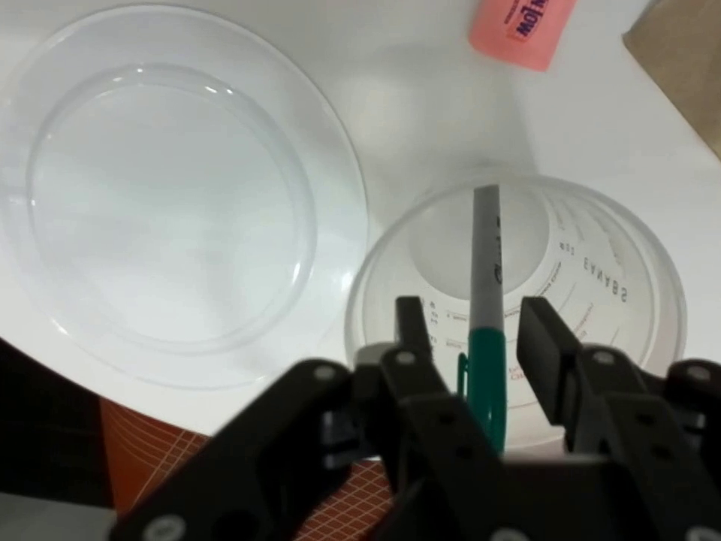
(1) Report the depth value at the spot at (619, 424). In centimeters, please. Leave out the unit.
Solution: 9.5
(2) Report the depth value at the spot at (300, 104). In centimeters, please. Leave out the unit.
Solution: 24.9
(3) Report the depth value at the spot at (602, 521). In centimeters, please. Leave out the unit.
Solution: 8.2
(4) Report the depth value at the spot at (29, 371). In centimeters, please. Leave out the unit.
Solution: 115.7
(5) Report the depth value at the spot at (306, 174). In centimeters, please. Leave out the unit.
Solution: 25.9
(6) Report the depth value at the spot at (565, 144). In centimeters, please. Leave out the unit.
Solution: 24.7
